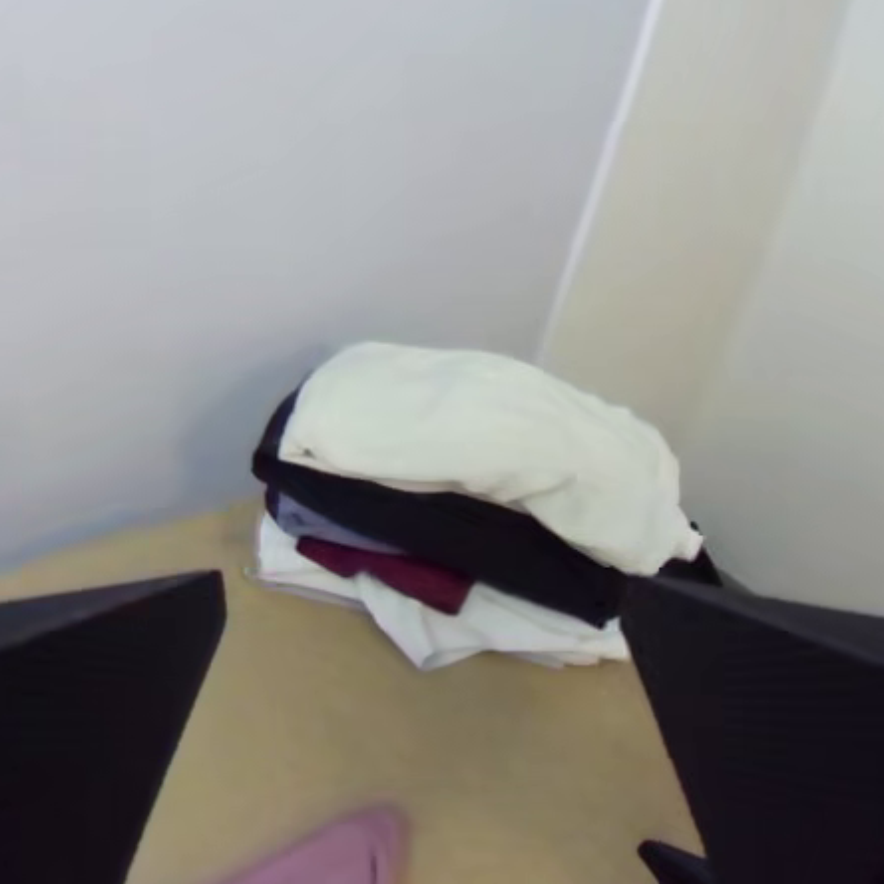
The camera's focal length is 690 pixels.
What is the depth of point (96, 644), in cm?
6.8
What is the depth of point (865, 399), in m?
1.42
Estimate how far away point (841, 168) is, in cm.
135.7
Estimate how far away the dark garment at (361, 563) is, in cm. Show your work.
Physical size ≈ 13.9 cm
Endpoints: (297, 542), (465, 598)
Size in the image = sqrt((465 - 297)^2 + (598 - 542)^2) = 177 px
Depth = focal length * physical size / size in the image = 690 * 13.9 / 177 = 54.2 cm
